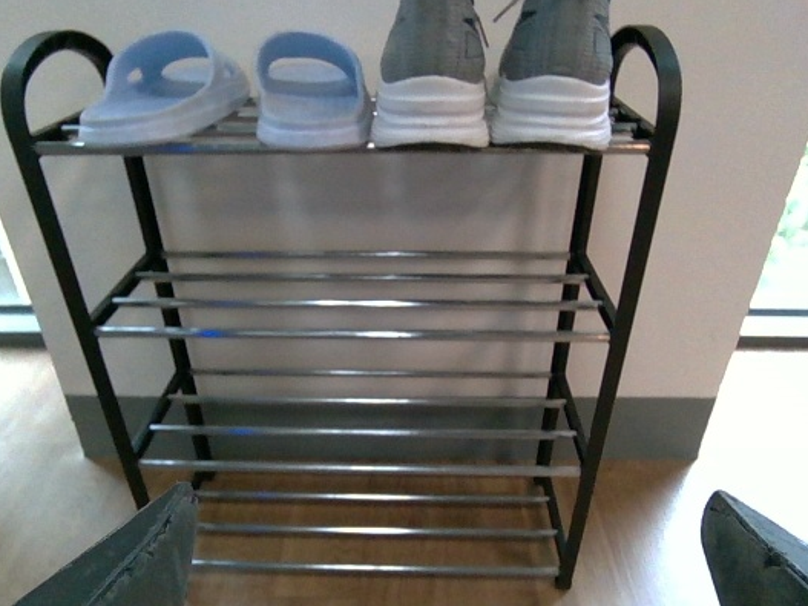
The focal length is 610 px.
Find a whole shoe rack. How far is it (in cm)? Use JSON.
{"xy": [528, 488], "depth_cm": 82.5}
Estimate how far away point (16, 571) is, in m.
0.727
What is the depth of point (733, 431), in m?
0.945
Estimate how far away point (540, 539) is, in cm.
75.4
